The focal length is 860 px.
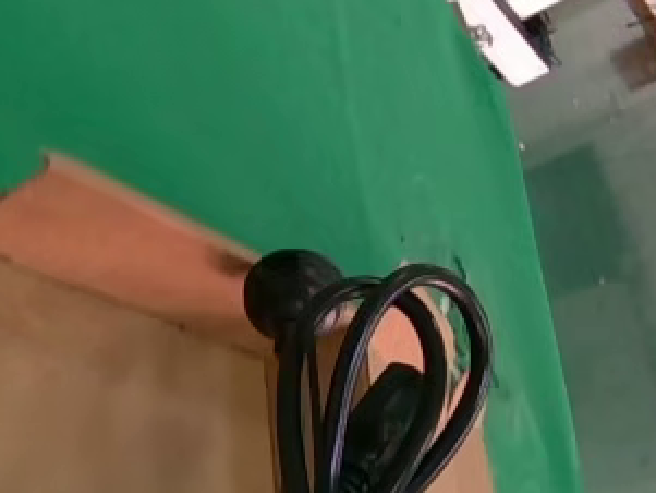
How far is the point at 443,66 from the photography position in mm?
777

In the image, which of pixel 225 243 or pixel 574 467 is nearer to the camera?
pixel 225 243

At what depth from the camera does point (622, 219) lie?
469.5cm

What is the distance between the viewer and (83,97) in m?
0.353

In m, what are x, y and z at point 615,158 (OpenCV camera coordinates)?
(1.673, -0.520, 5.106)

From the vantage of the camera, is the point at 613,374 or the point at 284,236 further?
the point at 613,374

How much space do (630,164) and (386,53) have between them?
5.014m

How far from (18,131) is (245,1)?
0.739 ft

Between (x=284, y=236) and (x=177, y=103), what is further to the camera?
(x=284, y=236)

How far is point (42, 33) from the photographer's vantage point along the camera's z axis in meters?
0.344

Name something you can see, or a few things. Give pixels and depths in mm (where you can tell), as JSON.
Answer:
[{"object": "box floor", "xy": [68, 454], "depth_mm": 279}, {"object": "cord", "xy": [375, 389]}]

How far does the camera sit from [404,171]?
2.013ft

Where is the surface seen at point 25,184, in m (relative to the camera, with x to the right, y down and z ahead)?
(-0.090, -0.018, 0.248)

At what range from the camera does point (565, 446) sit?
0.682 m

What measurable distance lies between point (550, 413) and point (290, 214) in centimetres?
32.6

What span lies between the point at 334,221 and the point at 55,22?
20.4cm

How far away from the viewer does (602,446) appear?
3279 millimetres

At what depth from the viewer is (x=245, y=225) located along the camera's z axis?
41.9 centimetres
